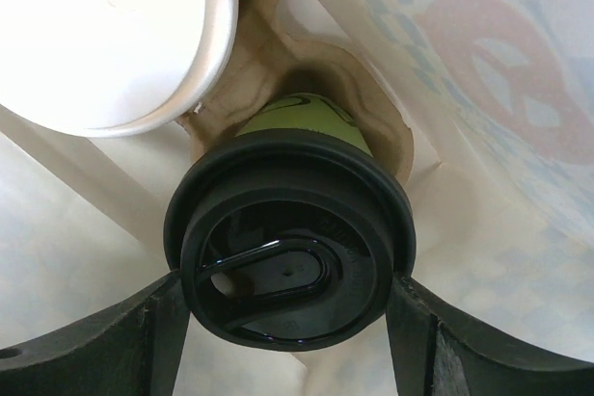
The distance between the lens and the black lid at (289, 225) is 135 millimetres.
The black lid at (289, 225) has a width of 84 millimetres.
